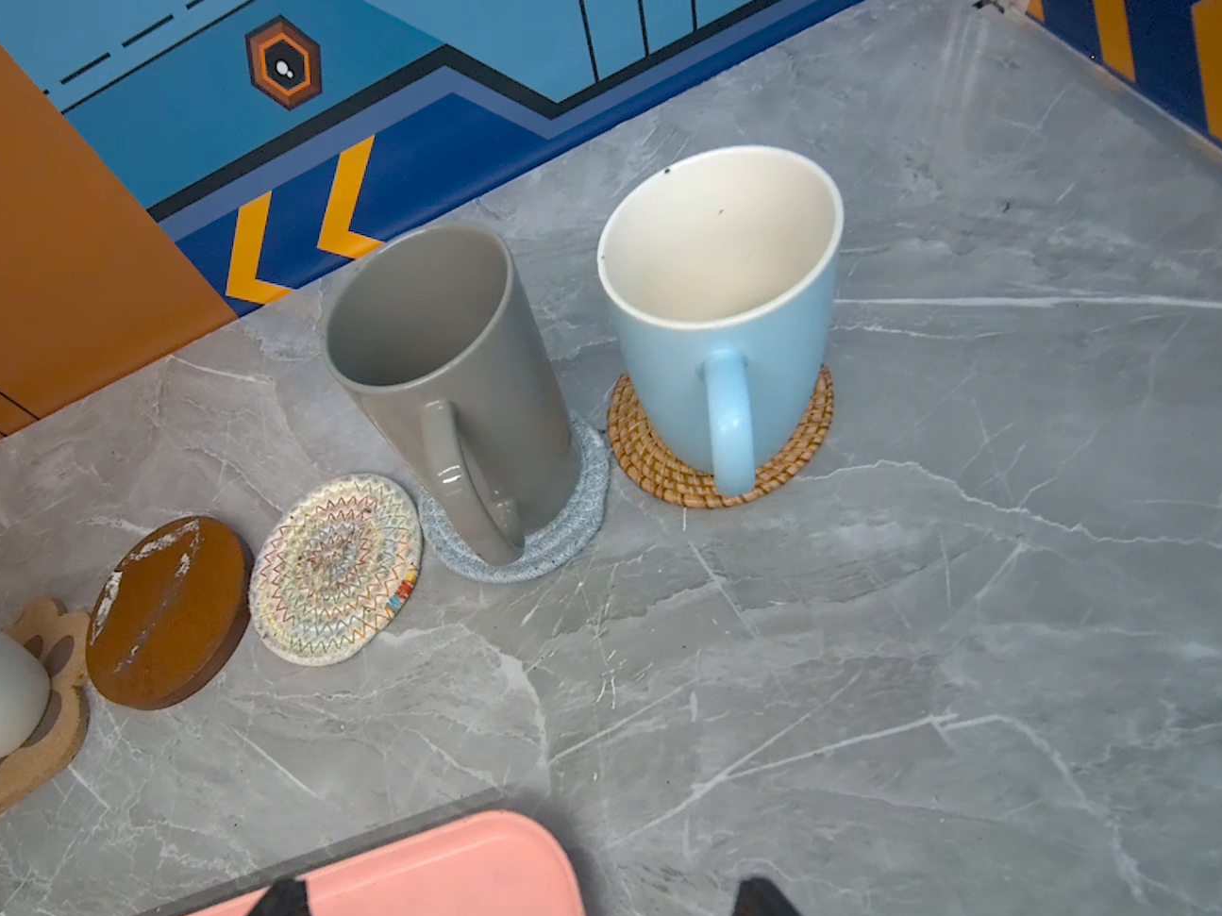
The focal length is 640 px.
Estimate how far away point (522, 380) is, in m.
0.249
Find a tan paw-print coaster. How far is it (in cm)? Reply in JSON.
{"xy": [52, 630], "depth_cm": 39.7}
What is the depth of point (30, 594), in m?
0.428
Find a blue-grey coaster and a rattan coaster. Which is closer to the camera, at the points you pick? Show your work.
Blue-grey coaster: at (555, 544), depth ≈ 31.0 cm
Rattan coaster: at (335, 575), depth ≈ 34.5 cm
Depths: 31.0 < 34.5
Closer to the camera: blue-grey coaster
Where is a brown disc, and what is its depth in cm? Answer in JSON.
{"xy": [171, 607], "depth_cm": 36.7}
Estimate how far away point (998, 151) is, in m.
0.336
